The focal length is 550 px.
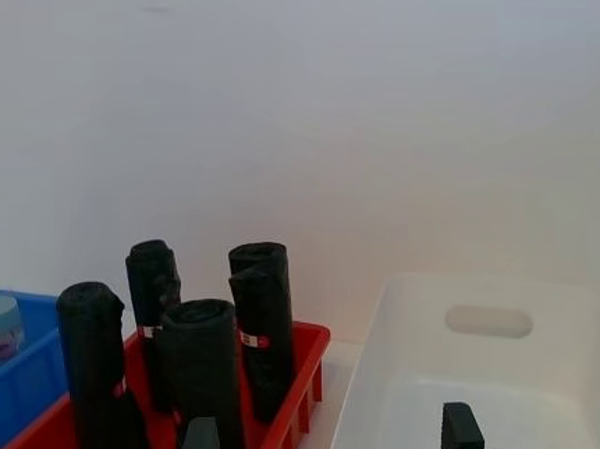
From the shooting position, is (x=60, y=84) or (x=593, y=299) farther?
(x=60, y=84)

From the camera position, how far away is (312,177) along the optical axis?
566 mm

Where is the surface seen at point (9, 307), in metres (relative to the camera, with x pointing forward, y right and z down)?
(0.530, -0.280, 0.081)

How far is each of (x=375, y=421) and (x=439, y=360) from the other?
10.0cm

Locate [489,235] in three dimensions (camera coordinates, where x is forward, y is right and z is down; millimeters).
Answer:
(527, 184, 11)

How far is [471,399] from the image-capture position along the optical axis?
1.632ft

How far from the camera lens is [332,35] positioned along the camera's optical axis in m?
0.52

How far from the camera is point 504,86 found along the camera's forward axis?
0.48 m

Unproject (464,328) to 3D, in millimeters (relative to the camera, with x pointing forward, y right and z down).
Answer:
(509, 155, 99)

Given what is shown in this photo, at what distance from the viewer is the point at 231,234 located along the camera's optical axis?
0.62 meters

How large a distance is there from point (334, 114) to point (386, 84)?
57 millimetres

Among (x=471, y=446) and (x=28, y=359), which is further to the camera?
(x=28, y=359)

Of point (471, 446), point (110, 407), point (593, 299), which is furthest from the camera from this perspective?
point (593, 299)

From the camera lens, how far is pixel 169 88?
0.58m

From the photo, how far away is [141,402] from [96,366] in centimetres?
14.1

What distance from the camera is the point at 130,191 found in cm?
64.0

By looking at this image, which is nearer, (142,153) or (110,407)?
(110,407)

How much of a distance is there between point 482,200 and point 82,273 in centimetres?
49.4

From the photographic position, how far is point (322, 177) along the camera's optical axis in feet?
1.85

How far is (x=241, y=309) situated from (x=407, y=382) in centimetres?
19.4

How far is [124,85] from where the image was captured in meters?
0.60

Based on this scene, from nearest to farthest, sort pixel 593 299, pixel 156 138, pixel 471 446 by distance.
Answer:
1. pixel 471 446
2. pixel 593 299
3. pixel 156 138

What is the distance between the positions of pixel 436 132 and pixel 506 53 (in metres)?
0.09
